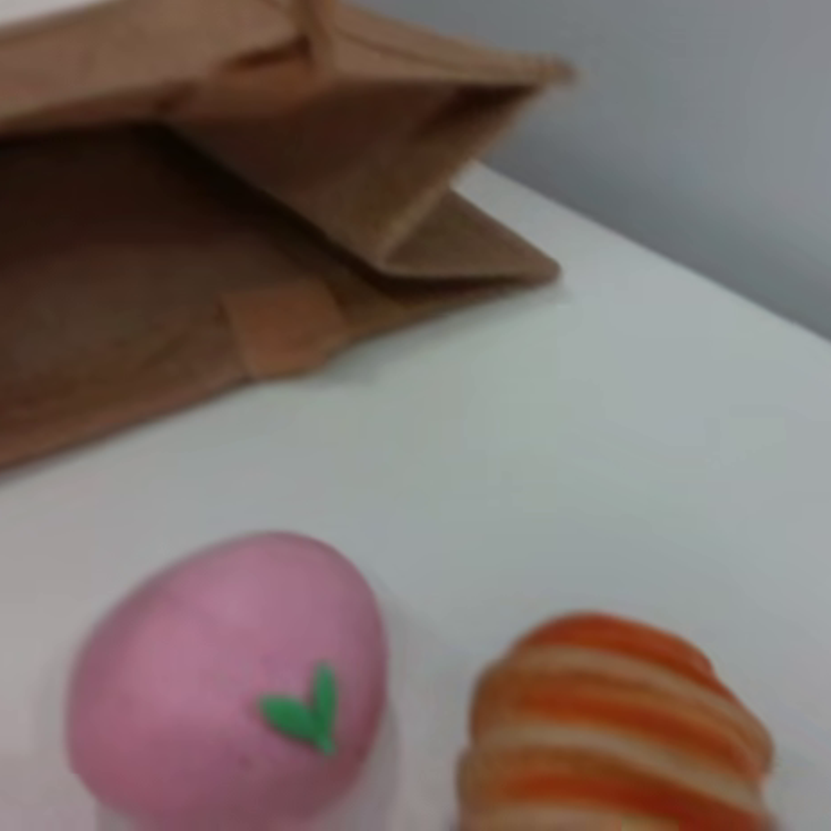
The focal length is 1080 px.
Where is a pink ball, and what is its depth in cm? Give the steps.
Position in the image: (231, 679)
Edge pixels: (70, 681), (389, 681)
Apparent size = 389 − 70 = 319 px
Physical size ≈ 6.2 cm
Distance from the camera = focal length × physical size / apparent size = 1080 × 6.2 / 319 = 21.0 cm
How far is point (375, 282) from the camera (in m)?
0.365
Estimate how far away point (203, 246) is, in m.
0.373
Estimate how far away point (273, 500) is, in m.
0.295
